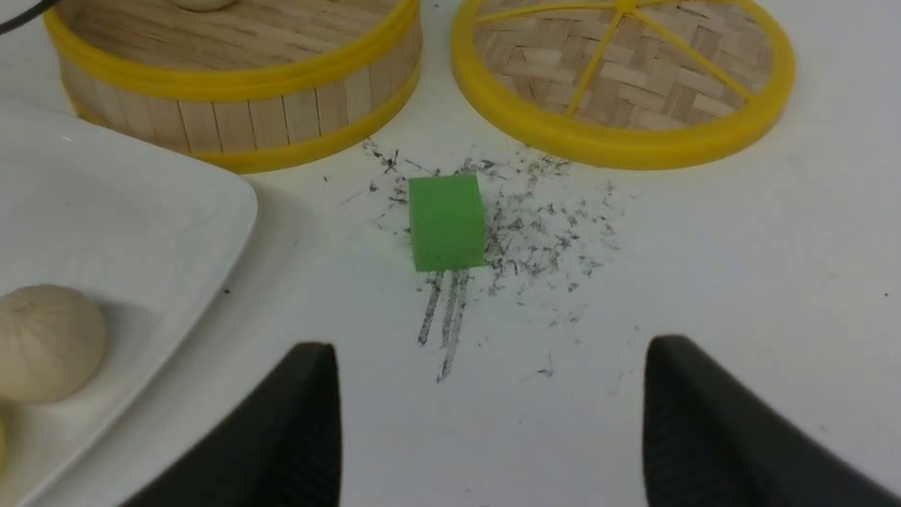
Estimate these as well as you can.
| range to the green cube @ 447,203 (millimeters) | 429 |
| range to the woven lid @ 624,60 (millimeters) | 526 |
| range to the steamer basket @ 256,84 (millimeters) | 453 |
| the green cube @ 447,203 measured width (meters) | 0.036 |
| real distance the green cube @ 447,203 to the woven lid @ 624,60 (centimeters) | 16.7 |
